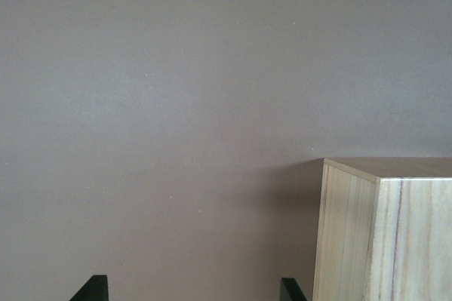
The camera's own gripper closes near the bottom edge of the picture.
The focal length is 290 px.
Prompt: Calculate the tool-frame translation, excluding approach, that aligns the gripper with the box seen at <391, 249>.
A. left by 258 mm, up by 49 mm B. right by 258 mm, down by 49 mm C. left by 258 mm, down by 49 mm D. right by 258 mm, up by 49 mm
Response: B

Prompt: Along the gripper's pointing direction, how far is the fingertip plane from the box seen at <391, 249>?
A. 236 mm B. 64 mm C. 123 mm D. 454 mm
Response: A

